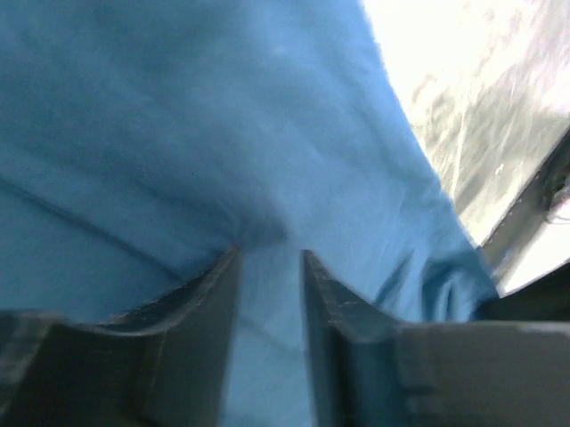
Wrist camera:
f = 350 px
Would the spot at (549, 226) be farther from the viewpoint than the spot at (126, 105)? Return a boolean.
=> true
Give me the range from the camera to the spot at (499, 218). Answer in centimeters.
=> approximately 35.8 cm
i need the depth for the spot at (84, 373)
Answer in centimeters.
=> approximately 4.4 cm
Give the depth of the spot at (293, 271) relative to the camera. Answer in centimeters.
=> approximately 18.5 cm
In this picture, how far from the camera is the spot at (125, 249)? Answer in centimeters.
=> approximately 12.3 cm
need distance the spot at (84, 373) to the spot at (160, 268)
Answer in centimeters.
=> approximately 9.5 cm
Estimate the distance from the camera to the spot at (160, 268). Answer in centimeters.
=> approximately 13.6 cm
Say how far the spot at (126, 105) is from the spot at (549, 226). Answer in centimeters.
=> approximately 55.8 cm
